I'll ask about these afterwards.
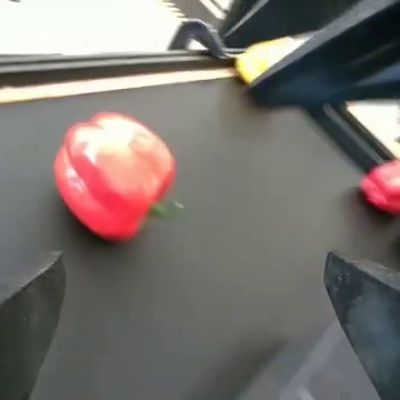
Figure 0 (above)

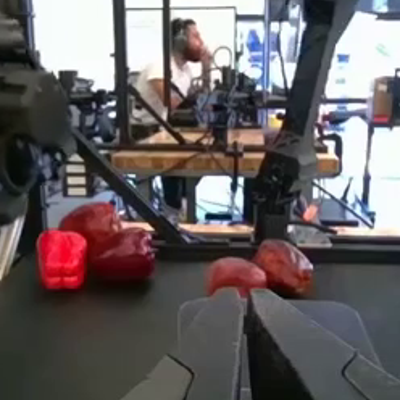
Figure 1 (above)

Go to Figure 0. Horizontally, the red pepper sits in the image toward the left.
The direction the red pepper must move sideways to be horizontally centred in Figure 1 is right.
